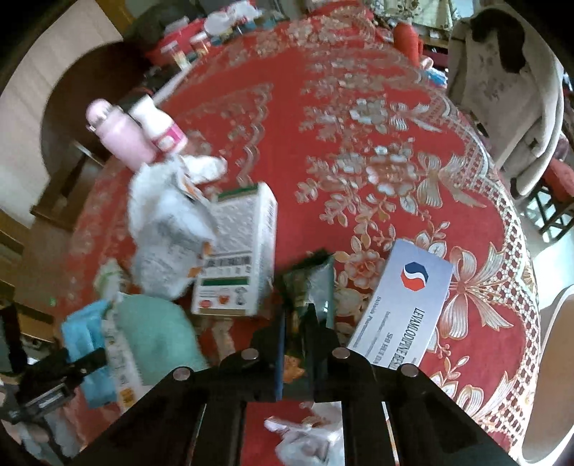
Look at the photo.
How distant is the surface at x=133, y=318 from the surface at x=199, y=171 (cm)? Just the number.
17.6
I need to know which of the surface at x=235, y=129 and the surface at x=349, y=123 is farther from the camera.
surface at x=235, y=129
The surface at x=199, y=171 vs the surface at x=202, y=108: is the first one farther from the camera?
no
